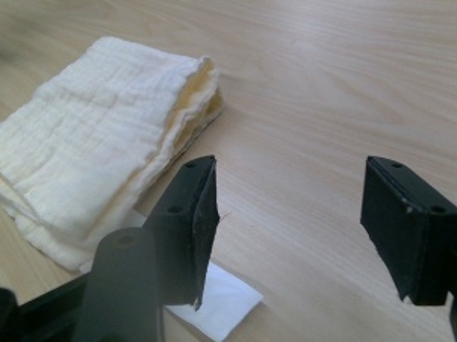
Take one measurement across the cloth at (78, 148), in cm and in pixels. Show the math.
True size ≈ 14.8 cm
Opposite edges: (15, 225), (160, 50)
Apparent size = √((160 − 15)² + (225 − 50)²) = 227 px
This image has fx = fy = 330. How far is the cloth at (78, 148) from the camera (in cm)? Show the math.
Depth = focal length × true size ÷ apparent size = 330 × 14.8 ÷ 227 = 21.5 cm
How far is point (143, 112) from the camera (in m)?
0.209
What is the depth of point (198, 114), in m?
0.212
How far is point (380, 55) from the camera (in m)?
0.235
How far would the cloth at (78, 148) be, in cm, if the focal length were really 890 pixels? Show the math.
Depth = focal length × true size ÷ apparent size = 890 × 14.8 ÷ 227 = 58.0 cm
